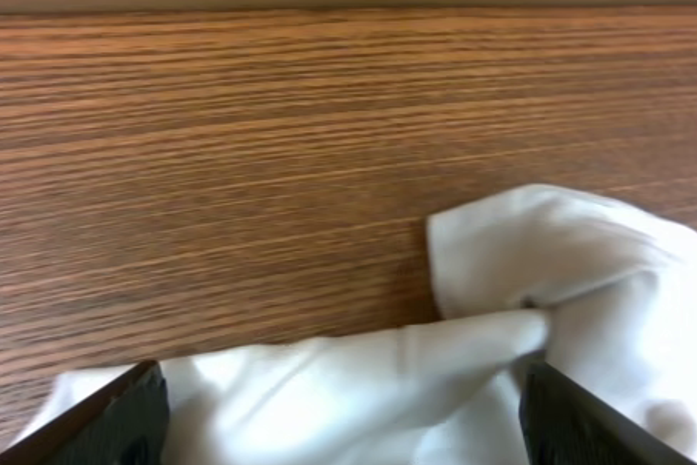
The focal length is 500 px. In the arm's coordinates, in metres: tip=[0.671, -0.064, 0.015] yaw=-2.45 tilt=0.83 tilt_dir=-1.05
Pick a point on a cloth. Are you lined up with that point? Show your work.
Cloth: at (619, 305)
Spot straight below the gripper: (334, 387)
Error right in the image ~ 0.059 m
Error up in the image ~ 0.017 m
Image right, in the arm's axes = (cos(yaw), sin(yaw)) = (cos(-2.45), sin(-2.45)) = (-0.770, -0.638)
Image up, in the arm's axes = (-sin(yaw), cos(yaw)) = (0.638, -0.770)
Move = error right * image right + error up * image up = 0.059 * (-0.770, -0.638) + 0.017 * (0.638, -0.770) = (-0.035, -0.051) m
Goal = tip + move = (0.671, -0.064) + (-0.035, -0.051) = (0.636, -0.115) m
Length of the move = sqrt((-0.035)**2 + (-0.051)**2) = 0.062 m
Lined up (within 0.02 m)? 0.062 >= 0.02, so no
